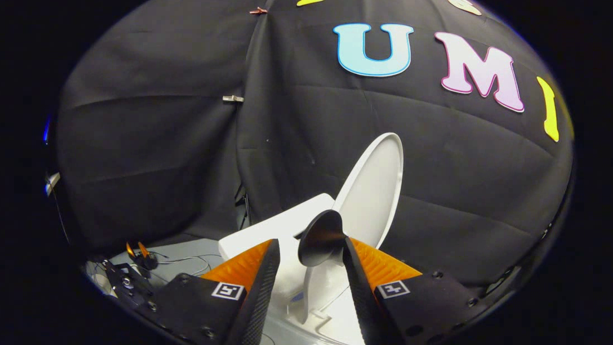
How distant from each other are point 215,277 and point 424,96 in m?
0.714

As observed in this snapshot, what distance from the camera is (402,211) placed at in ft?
2.021

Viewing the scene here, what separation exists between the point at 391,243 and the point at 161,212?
3.617 ft

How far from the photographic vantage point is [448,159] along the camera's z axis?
482 mm

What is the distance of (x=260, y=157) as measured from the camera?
0.979 metres

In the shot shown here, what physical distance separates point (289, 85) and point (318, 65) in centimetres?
18.5

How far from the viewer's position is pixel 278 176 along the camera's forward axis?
0.975 m

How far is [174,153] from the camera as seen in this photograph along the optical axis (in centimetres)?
67.8

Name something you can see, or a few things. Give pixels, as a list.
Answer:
- toilet lid (372, 190)

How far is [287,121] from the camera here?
0.850 metres

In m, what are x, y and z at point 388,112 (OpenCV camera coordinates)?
(0.292, -0.246, 0.576)

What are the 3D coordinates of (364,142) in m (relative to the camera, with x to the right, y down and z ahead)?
(0.220, -0.131, 0.655)

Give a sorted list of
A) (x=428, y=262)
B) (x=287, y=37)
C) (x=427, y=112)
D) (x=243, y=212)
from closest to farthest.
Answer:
(x=427, y=112) < (x=428, y=262) < (x=287, y=37) < (x=243, y=212)

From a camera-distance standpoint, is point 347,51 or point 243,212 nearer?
point 347,51

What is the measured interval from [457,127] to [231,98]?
99.8 centimetres

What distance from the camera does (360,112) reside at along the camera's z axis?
0.636 meters

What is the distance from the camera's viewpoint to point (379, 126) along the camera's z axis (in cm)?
60.7

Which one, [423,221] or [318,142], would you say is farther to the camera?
[318,142]
